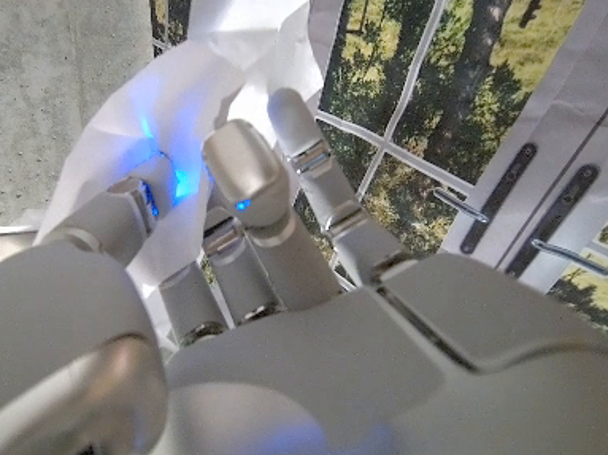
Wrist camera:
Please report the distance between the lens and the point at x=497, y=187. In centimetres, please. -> 42.6 centimetres
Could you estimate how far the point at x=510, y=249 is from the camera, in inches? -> 17.1 inches
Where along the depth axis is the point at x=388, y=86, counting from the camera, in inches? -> 18.9 inches
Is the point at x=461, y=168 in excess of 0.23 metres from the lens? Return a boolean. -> true
